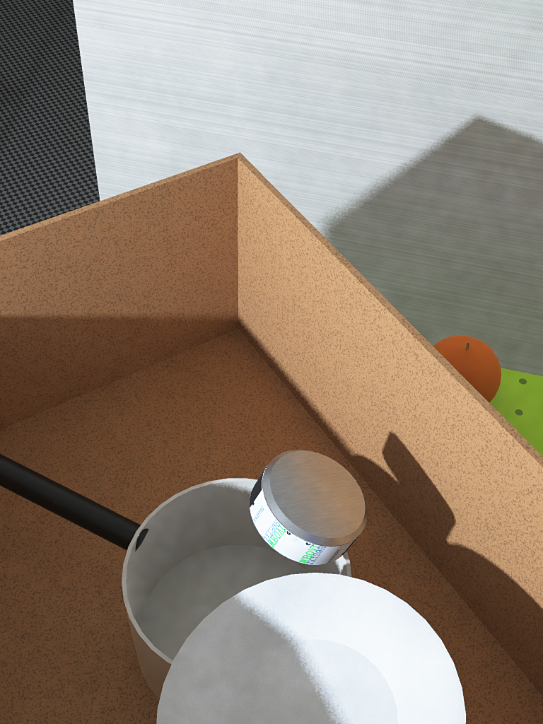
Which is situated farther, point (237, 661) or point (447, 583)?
point (447, 583)

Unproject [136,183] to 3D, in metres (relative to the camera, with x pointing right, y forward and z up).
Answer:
(-0.189, 1.367, 0.251)

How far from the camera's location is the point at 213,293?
96.5cm

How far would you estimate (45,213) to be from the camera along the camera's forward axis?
2627mm

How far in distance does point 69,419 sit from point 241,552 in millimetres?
224

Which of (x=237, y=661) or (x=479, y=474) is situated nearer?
(x=237, y=661)

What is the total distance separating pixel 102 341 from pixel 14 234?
167 millimetres

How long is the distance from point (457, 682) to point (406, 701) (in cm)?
3.6

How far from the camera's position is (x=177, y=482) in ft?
2.919

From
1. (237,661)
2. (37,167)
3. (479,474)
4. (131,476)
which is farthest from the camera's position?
(37,167)

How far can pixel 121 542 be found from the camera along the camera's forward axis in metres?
0.743

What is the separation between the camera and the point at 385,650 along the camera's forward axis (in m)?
0.655

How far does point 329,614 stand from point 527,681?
20.2 cm

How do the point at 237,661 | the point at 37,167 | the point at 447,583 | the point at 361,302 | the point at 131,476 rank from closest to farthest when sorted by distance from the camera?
the point at 237,661
the point at 361,302
the point at 447,583
the point at 131,476
the point at 37,167

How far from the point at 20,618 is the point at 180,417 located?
244mm

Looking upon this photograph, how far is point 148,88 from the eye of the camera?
4.091 feet

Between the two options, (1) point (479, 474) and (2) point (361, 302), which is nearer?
(1) point (479, 474)

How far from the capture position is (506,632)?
0.772m

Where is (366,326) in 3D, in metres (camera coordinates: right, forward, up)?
(0.076, 0.777, 0.029)

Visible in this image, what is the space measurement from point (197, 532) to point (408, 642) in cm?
22.8

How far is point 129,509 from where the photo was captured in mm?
869

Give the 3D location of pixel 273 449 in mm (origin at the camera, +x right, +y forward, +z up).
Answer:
(2, 918, -82)

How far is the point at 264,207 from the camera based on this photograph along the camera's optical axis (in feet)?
2.803
